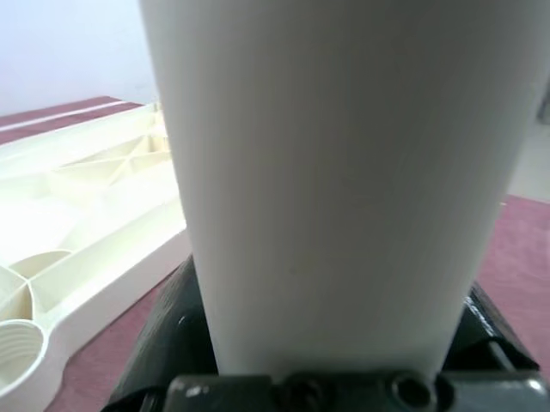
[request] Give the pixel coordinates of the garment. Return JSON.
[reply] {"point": null}
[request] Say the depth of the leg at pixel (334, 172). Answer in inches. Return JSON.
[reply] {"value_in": 1.9}
